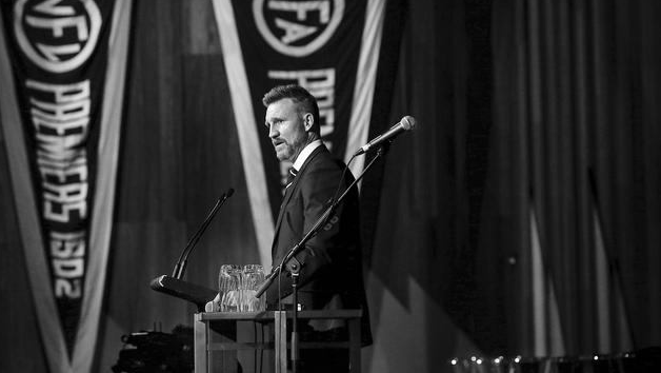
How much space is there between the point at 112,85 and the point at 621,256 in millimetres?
3181

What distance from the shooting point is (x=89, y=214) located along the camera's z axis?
1257 cm

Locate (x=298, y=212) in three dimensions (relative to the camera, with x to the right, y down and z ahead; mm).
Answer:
(-113, 91, 7527)

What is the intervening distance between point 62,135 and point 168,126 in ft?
2.15

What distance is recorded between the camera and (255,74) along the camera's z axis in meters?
12.7

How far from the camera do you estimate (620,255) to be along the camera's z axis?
12.7 meters

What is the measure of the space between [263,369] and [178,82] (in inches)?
219

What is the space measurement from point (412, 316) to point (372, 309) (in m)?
0.25

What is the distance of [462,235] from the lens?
12681 millimetres

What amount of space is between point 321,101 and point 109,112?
49.3 inches

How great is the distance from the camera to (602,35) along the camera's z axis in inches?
505

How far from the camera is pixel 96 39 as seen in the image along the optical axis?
12647mm

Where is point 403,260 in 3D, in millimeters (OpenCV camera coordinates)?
(434, 440, 12704)

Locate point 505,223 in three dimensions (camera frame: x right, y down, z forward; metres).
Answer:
(1.04, 0.22, 12.72)

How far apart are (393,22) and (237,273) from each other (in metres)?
5.75

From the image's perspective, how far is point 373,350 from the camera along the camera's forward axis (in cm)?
1267

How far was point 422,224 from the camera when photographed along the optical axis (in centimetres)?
1270

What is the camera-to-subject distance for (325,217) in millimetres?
6769
